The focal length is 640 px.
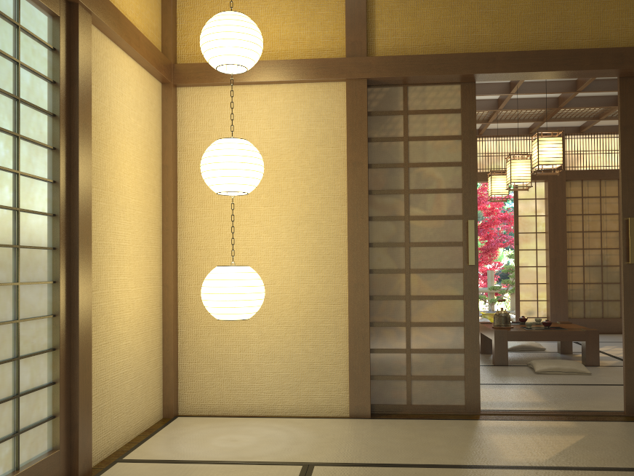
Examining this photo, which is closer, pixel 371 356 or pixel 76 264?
pixel 76 264

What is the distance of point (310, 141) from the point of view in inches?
171

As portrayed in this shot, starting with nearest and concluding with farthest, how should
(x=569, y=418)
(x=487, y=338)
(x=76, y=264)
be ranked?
1. (x=76, y=264)
2. (x=569, y=418)
3. (x=487, y=338)

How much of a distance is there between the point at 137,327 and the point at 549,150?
12.5 feet

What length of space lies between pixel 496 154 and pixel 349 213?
588 cm

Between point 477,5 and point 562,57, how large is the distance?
25.6 inches

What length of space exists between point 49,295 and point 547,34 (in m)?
3.41

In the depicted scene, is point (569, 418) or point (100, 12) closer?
point (100, 12)

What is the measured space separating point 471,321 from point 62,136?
2.78m

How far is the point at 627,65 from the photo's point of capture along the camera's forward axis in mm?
4110

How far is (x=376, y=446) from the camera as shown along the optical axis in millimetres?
3481

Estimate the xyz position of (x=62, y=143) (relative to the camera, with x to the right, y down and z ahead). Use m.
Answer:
(-1.16, -0.43, 2.94)

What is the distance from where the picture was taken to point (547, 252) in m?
9.34

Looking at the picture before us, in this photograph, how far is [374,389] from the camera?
14.3ft

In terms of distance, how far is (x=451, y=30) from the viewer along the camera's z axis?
4.29 m

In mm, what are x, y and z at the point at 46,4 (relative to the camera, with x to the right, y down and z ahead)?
(-1173, -1015, 2835)

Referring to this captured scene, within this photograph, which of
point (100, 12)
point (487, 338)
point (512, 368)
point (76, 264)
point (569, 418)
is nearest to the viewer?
point (76, 264)

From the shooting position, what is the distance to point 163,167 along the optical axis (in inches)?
171

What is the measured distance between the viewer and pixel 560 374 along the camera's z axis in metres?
5.75

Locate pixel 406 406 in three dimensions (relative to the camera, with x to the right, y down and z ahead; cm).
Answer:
(60, 114, 432)

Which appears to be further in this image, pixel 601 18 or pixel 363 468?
pixel 601 18

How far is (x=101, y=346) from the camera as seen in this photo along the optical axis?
3334 mm

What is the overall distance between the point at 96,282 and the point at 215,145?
974 mm
